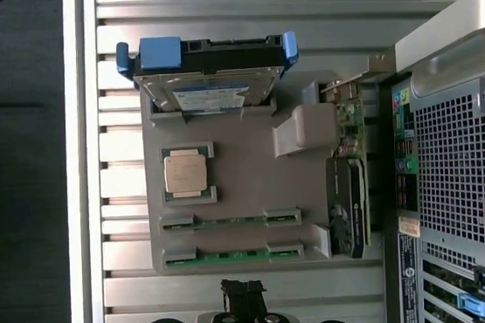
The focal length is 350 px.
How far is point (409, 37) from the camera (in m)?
0.304
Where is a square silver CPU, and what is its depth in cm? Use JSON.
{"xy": [187, 170], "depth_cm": 35.9}
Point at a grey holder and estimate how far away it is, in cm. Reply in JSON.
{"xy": [248, 175], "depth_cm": 37.4}
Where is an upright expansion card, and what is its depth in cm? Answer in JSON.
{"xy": [348, 204], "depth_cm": 30.7}
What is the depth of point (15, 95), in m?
1.252
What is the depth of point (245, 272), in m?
0.378
